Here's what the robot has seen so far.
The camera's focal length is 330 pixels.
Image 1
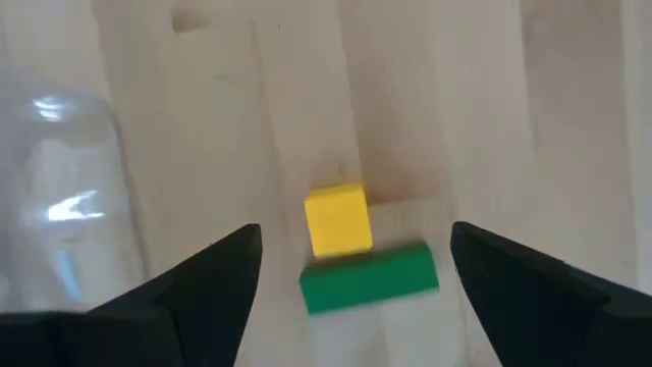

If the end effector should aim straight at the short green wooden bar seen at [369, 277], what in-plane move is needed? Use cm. Right by 1.2 centimeters / down by 5.0 centimeters
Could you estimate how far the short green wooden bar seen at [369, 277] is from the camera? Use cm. 16.7 centimeters
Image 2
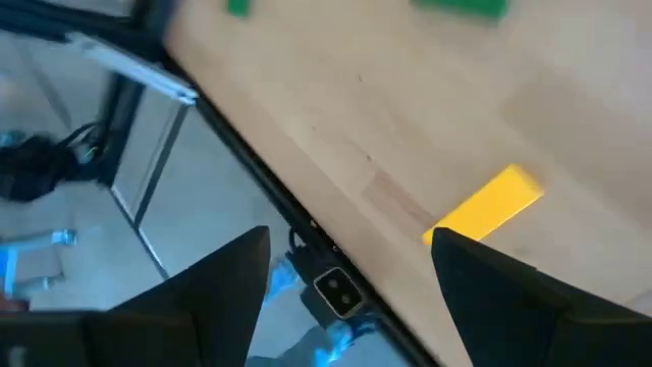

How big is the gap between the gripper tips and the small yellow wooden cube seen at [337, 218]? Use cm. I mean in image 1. 4.5 centimeters
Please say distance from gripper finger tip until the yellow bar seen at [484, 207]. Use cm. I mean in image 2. 17.5 centimeters
